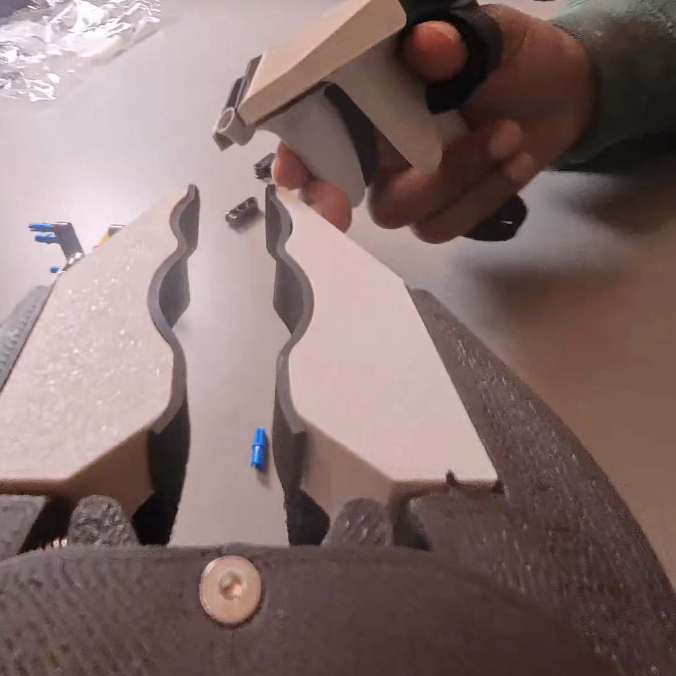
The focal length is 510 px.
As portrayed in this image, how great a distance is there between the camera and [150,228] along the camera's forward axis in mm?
104

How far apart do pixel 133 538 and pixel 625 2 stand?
12.81 inches

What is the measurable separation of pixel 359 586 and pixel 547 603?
0.020m

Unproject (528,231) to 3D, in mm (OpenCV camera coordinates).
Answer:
(99, -62, 300)

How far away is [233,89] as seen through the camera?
0.447 feet

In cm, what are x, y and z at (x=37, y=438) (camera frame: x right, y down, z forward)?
(-4.0, 1.3, 6.5)

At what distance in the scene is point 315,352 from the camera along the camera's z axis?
85mm

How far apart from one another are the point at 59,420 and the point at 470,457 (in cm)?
5.5

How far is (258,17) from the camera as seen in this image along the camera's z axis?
19.72 inches

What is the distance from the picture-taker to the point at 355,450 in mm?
73

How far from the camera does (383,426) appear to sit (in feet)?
0.252

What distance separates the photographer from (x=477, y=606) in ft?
0.193

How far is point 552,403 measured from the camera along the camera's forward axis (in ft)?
0.774

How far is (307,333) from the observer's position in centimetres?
8.8

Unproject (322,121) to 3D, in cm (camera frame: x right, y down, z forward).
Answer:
(-0.7, -8.1, 18.1)
